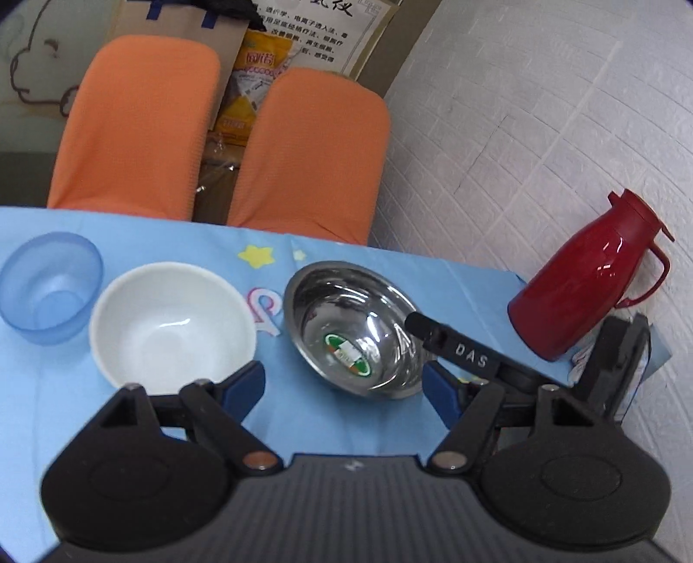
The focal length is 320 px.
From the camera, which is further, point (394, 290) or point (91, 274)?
point (394, 290)

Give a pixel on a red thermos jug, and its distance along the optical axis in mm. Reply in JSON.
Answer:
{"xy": [590, 281], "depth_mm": 388}

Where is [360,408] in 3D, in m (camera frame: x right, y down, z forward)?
(0.002, 0.102, 0.261)

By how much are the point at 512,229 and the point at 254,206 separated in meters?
0.60

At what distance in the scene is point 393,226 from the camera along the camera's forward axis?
1.02 m

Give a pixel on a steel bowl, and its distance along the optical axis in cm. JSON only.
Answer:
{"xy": [353, 326], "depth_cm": 30.0}

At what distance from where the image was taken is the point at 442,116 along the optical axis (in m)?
0.85

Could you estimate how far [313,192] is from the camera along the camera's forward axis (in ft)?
2.64

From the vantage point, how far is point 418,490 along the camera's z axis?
0.05 meters

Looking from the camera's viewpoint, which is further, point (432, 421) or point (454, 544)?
point (432, 421)

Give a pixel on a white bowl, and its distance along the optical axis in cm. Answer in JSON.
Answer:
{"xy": [171, 330], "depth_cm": 22.4}

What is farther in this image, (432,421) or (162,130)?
(162,130)

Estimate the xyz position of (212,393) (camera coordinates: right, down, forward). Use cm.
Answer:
(-4.9, 3.6, 9.8)

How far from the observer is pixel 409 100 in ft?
3.24

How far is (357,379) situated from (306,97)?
0.68 meters

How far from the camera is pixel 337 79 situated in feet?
2.25

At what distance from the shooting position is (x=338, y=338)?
11.34 inches

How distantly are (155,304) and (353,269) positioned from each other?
0.601 ft

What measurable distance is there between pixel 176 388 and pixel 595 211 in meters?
0.68

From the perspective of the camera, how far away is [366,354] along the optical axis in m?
0.29

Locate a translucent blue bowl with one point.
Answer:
(49, 286)
